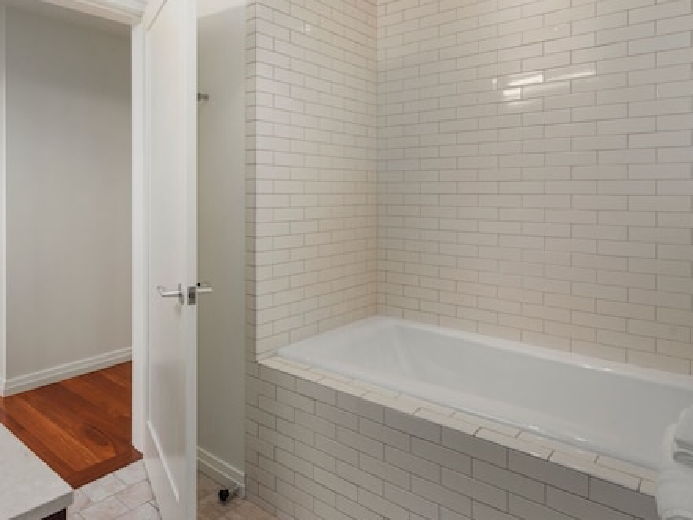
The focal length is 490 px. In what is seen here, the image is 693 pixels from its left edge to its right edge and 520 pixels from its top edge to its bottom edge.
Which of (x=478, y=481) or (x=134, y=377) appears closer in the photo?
(x=478, y=481)

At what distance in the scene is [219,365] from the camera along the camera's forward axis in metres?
2.27

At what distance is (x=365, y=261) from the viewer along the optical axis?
106 inches

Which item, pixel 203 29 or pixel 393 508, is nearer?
pixel 393 508

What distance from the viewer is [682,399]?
188 cm

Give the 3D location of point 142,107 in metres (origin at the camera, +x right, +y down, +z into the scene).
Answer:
(-0.98, -0.73, 2.25)

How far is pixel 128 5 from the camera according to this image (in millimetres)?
2115

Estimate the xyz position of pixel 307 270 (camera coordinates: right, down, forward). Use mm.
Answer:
(-191, 50, 2314)

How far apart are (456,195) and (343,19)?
1.06 meters

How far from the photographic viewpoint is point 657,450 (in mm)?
1417

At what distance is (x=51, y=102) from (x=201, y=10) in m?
1.57

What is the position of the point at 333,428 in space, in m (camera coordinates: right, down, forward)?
(-0.05, 0.61, 1.82)

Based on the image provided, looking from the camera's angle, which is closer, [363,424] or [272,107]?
[363,424]

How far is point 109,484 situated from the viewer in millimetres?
2169

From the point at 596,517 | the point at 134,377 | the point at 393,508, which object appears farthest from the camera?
the point at 134,377

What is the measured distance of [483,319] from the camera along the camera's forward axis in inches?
96.6

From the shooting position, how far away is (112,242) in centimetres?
352

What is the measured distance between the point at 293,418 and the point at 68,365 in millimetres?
2214

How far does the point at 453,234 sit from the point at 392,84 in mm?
884

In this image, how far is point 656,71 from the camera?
1944 mm

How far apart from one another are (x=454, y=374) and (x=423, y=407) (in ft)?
2.67

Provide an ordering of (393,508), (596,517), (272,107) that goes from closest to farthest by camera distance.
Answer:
(596,517), (393,508), (272,107)

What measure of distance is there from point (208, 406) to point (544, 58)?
220 cm
